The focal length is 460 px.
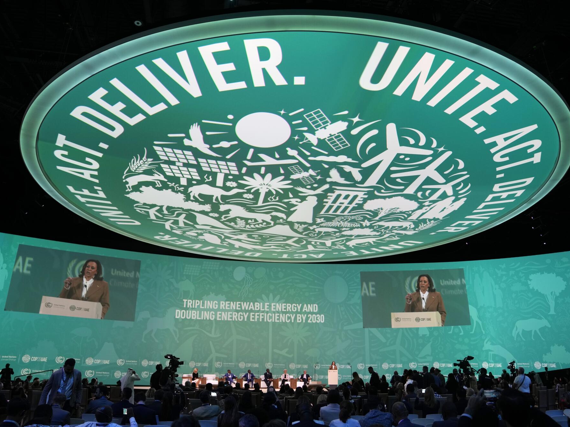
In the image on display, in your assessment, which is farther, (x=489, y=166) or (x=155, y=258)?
(x=155, y=258)

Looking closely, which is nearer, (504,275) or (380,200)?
(380,200)

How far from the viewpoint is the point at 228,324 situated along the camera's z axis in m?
19.1

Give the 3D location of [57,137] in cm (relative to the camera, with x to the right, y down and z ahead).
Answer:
(-370, -124, 753)

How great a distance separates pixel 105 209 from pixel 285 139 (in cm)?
615

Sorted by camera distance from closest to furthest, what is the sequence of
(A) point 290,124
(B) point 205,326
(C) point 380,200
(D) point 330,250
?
1. (A) point 290,124
2. (C) point 380,200
3. (D) point 330,250
4. (B) point 205,326

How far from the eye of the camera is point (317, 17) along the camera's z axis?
4877 mm

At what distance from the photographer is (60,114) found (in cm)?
680

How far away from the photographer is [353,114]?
6.52 m

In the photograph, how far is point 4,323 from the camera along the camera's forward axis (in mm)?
15624

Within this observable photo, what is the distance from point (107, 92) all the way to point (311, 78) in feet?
8.95

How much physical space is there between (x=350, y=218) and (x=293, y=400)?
444cm

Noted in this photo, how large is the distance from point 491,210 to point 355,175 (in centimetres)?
426

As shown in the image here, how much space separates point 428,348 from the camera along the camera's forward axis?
19.3 metres

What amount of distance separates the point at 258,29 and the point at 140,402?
510 centimetres

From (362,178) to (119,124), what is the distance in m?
4.37

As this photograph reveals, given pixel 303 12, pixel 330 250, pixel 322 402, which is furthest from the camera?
pixel 330 250

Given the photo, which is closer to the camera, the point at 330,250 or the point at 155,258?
the point at 330,250

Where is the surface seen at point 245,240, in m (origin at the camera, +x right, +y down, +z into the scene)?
(-1.19, 0.83, 14.08)

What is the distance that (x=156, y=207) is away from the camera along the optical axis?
430 inches

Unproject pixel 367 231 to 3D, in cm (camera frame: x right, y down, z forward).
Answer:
(229, 51, 1270)

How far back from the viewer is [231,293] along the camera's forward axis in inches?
768

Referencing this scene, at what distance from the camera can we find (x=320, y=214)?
11.0m
